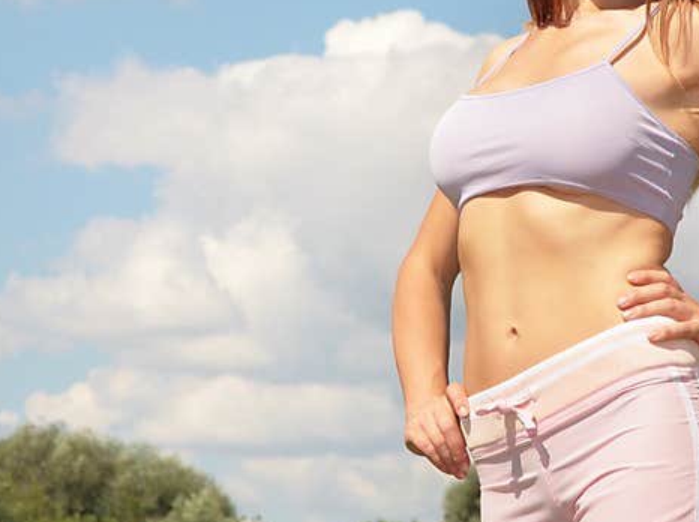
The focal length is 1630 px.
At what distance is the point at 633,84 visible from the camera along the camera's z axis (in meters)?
4.49

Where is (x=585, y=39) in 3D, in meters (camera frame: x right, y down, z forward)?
(0.69, -0.65, 4.72)

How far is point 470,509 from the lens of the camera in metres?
64.9

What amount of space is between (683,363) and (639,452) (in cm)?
26

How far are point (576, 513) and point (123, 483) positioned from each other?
247 feet

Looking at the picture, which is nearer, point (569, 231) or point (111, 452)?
point (569, 231)

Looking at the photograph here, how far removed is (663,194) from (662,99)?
26 centimetres

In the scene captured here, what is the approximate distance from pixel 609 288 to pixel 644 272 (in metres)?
0.11

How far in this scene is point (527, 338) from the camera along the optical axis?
14.7ft

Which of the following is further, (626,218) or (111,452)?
(111,452)

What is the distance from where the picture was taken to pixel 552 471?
4.42 meters

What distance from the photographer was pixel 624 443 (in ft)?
14.0

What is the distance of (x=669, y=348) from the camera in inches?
169

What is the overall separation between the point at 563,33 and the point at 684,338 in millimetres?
1065

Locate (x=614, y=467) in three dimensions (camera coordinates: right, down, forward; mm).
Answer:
(695, 540, 4294)

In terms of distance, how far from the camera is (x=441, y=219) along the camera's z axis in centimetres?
516

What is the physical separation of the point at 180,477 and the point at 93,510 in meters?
4.32

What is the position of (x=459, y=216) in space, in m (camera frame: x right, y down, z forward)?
(0.33, -0.13, 4.88)

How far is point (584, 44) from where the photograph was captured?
185 inches

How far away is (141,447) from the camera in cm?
8041
